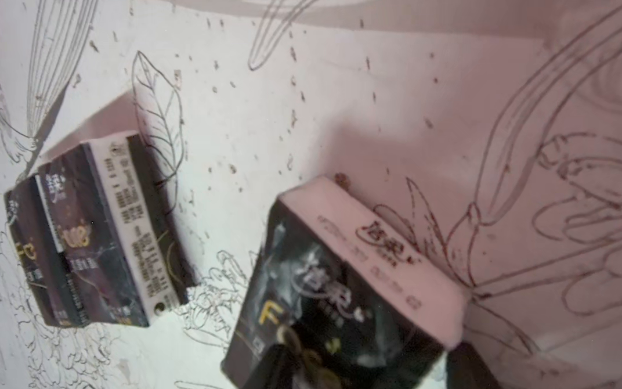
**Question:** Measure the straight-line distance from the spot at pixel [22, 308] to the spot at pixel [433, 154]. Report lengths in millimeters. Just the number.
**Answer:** 321

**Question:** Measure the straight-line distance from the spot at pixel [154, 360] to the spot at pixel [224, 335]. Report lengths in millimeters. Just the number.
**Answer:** 61

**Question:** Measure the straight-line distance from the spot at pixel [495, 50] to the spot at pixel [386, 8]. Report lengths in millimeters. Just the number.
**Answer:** 27

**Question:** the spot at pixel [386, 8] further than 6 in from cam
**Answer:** Nope

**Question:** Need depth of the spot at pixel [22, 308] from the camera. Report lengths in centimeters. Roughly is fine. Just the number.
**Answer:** 31

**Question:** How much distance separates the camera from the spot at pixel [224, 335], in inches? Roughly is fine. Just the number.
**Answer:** 6

